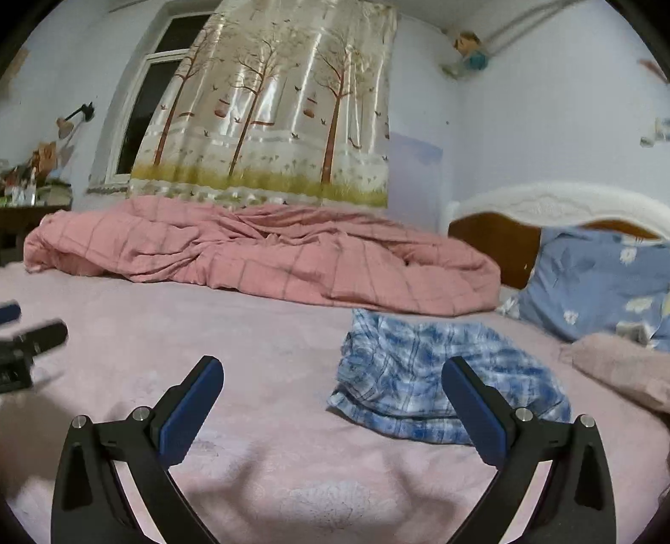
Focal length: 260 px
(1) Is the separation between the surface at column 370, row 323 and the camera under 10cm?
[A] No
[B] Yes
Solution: A
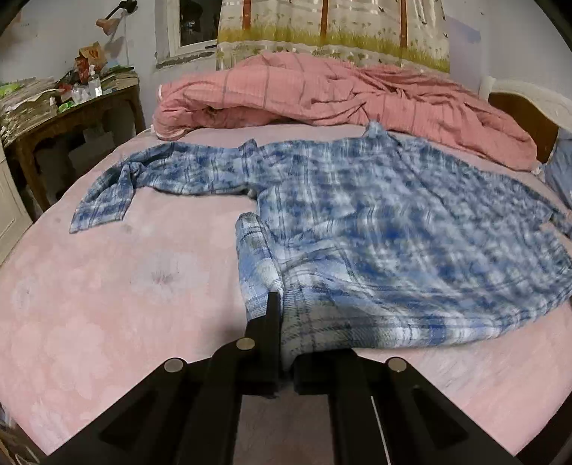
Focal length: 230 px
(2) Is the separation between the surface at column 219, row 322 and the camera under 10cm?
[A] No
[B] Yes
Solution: A
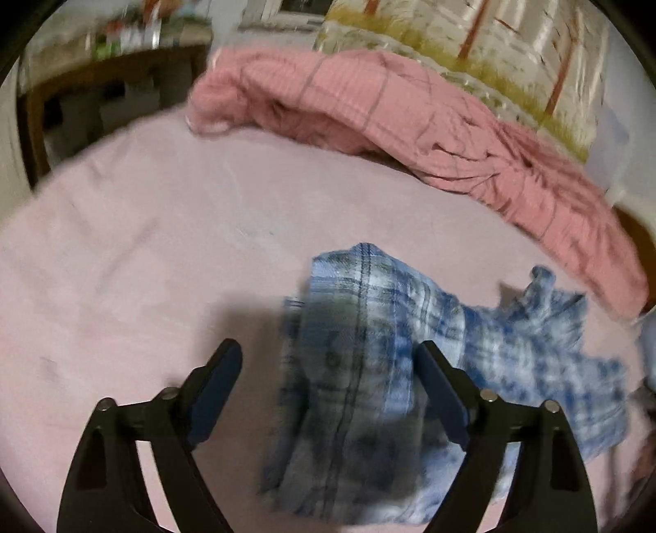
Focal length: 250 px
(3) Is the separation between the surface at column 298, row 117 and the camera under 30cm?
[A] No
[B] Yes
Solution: A
